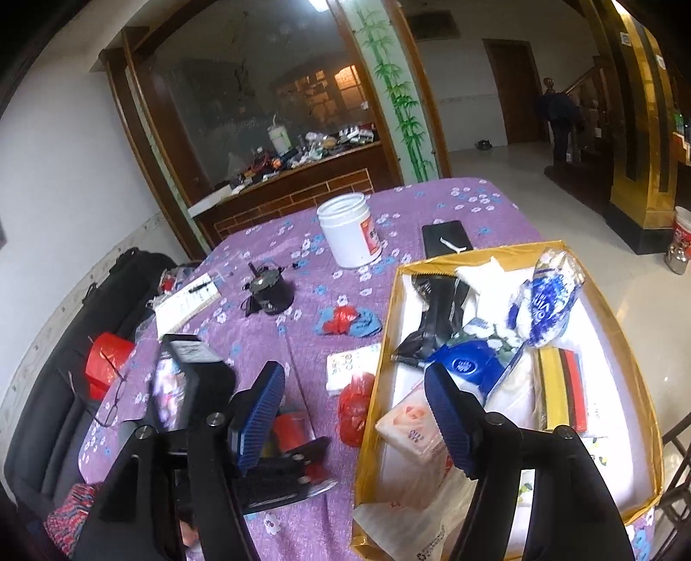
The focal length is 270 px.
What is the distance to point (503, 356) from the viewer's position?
6.63 inches

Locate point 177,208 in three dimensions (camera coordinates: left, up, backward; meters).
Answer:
(1.213, 0.620, -1.483)

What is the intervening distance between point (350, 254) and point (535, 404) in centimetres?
34.5

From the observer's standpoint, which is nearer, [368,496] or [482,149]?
[368,496]

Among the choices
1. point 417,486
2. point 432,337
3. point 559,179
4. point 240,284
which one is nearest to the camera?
point 417,486

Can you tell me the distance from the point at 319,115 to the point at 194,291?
1.10 metres

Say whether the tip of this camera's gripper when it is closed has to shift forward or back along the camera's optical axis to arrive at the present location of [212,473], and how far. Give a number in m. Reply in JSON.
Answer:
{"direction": "back", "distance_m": 0.079}

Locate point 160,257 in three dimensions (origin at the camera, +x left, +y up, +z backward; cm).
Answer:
(119.1, 24.8, -132.6)

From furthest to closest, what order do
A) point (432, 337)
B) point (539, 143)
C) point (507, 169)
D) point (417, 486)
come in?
point (539, 143)
point (507, 169)
point (432, 337)
point (417, 486)

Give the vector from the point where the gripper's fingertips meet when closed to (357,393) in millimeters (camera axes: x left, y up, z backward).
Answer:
(-4, -45, -86)

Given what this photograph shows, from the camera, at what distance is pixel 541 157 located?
2.71 metres

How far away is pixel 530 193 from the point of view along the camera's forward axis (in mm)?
2009

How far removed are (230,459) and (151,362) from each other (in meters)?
0.54

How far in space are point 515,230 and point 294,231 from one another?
513 mm

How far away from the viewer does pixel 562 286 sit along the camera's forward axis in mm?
170

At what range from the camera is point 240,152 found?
132.3cm

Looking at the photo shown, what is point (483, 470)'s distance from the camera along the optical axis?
0.06m

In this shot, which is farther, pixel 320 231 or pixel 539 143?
pixel 539 143

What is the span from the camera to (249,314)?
425mm

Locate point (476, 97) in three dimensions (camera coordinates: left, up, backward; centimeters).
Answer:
(-201.6, 325.8, -305.8)

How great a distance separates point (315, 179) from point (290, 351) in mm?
1074

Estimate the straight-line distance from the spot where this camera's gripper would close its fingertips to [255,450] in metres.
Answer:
0.07

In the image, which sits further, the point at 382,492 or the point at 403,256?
the point at 403,256

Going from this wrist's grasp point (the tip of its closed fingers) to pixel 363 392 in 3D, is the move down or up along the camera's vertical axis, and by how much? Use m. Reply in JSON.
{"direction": "down", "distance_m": 0.044}

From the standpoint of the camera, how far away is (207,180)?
1.45 m

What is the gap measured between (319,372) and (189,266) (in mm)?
1442

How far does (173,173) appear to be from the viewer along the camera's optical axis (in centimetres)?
123.0
